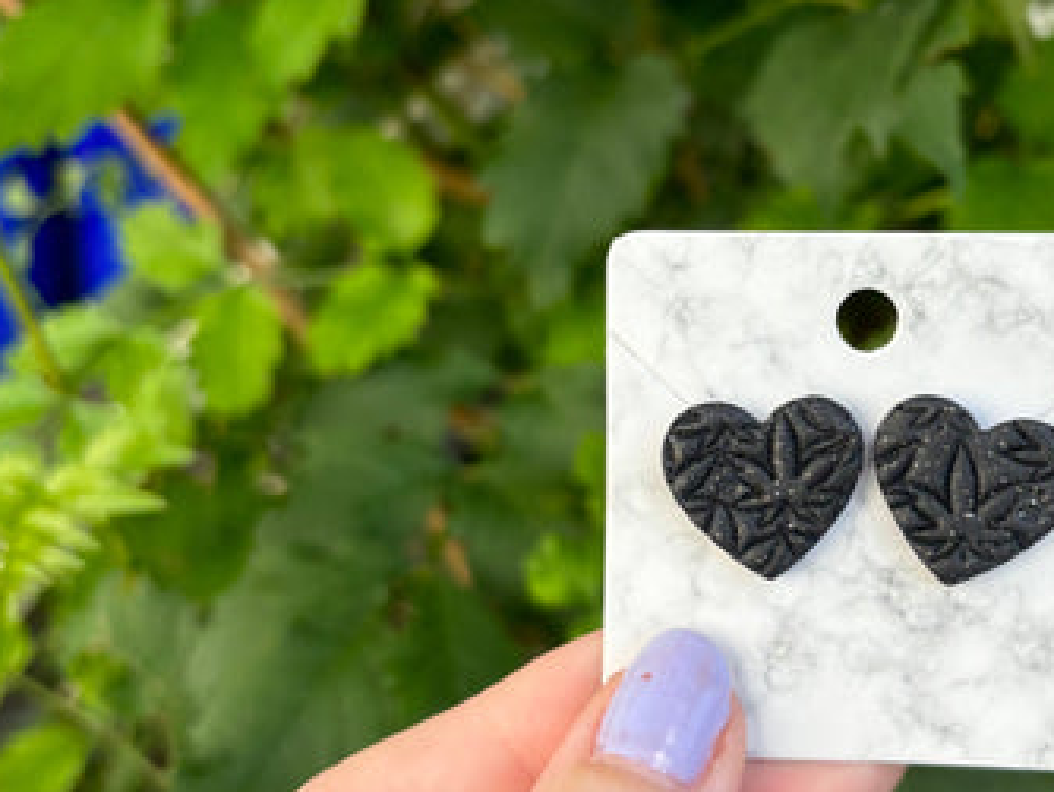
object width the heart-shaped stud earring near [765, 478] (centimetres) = 1.8
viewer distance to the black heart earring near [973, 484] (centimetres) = 18.9
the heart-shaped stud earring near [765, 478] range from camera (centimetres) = 19.2
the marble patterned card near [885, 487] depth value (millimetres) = 192
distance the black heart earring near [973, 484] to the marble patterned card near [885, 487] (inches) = 0.3
